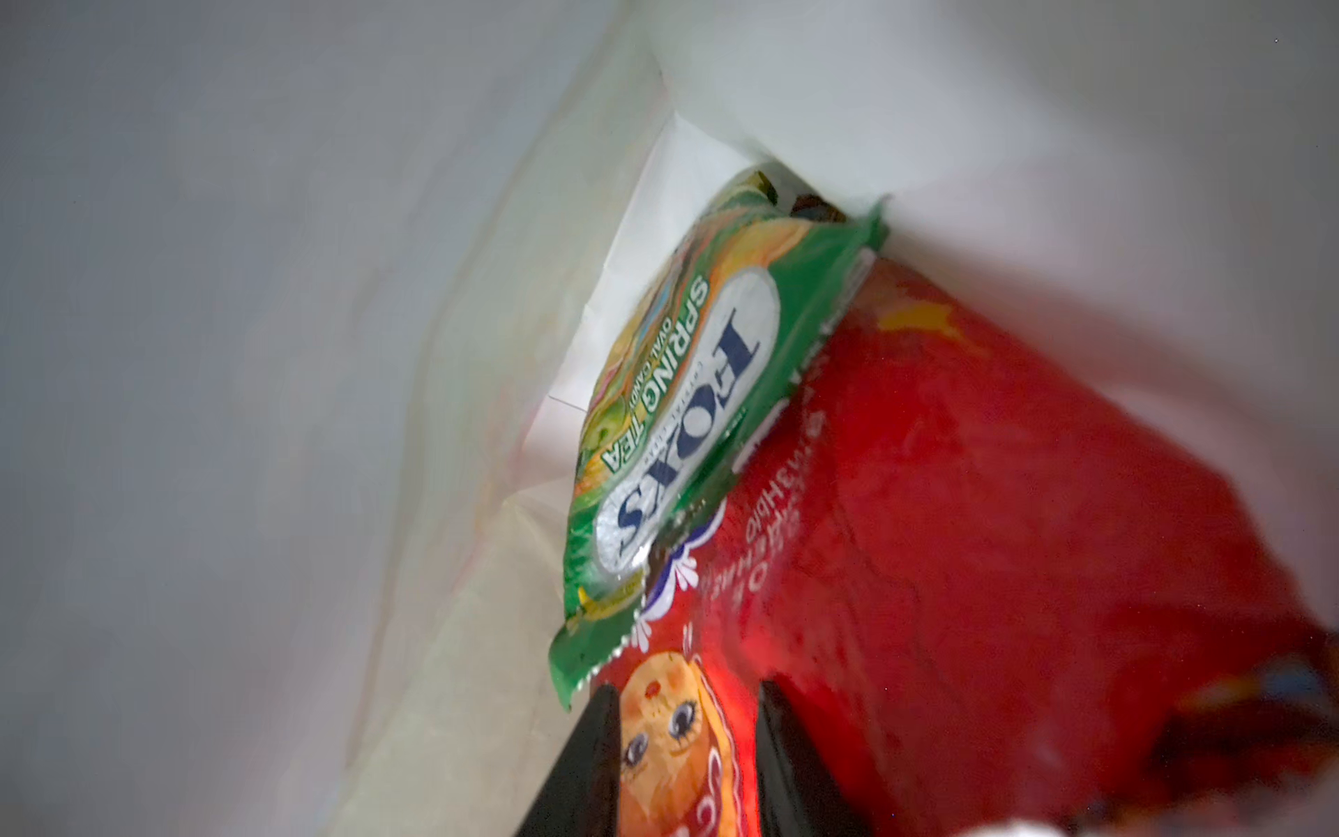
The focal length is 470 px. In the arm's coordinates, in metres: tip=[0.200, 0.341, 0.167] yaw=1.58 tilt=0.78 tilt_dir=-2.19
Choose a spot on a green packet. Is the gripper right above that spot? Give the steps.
Green packet: at (741, 309)
Spot straight below the gripper: (714, 675)
Error right in the picture ≈ -0.012 m, ignoring height (the point only appears right of the landing spot because of the viewpoint)
Error up in the picture ≈ 0.082 m
Picture right, in the arm's axes = (cos(yaw), sin(yaw)) = (cos(1.58), sin(1.58)) = (-0.009, 1.000)
Picture up, in the arm's axes = (-sin(yaw), cos(yaw)) = (-1.000, -0.009)
Move = error right × picture right + error up × picture up = -0.012 × (-0.009, 1.000) + 0.082 × (-1.000, -0.009) = (-0.082, -0.013) m
Goal = tip + move = (0.200, 0.341) + (-0.082, -0.013) = (0.118, 0.328) m
Length of the move = √((-0.082)² + (-0.013)²) = 0.083 m
Lined up (within 0.02 m)? 0.083 ≥ 0.02, so no
